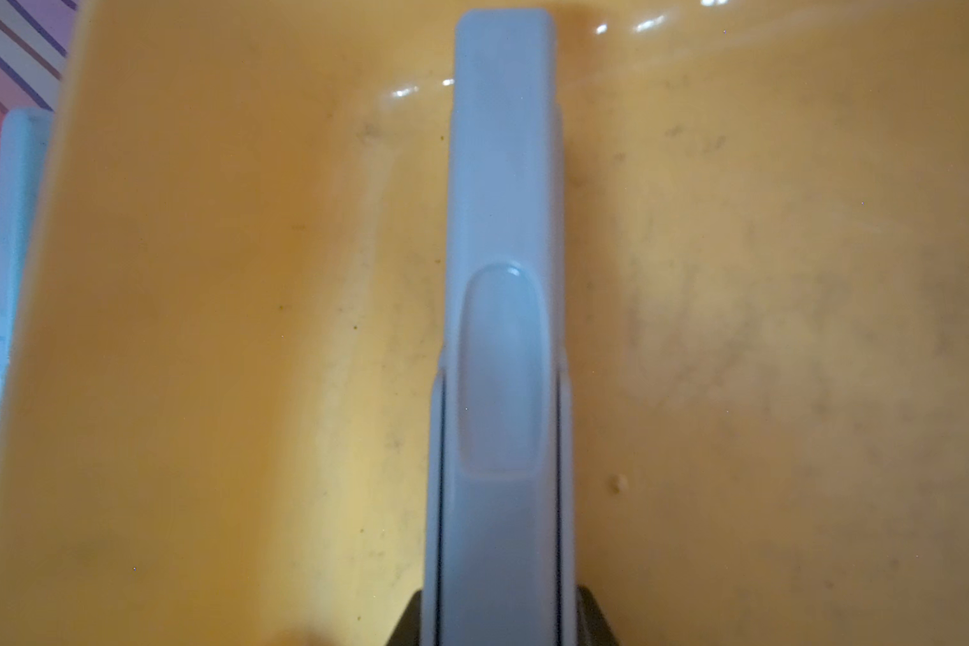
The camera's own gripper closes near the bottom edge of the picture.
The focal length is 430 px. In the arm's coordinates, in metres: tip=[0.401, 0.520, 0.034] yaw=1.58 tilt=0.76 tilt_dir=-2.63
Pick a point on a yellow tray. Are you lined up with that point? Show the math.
Yellow tray: at (851, 196)
Going straight down, the gripper lands at: (513, 615)
Offset right in the picture ≈ 0.073 m
Offset up in the picture ≈ 0.083 m
Picture right, in the arm's axes = (cos(yaw), sin(yaw)) = (cos(1.58), sin(1.58)) = (-0.009, 1.000)
Picture up, in the arm's axes = (-sin(yaw), cos(yaw)) = (-1.000, -0.009)
Move = offset right × picture right + offset up × picture up = 0.073 × (-0.009, 1.000) + 0.083 × (-1.000, -0.009) = (-0.084, 0.072) m
New position = tip + move = (0.401, 0.520) + (-0.084, 0.072) = (0.317, 0.592) m
Length of the move = √((-0.084)² + 0.072²) = 0.111 m
Lined up (within 0.02 m)? 0.111 ≥ 0.02, so no
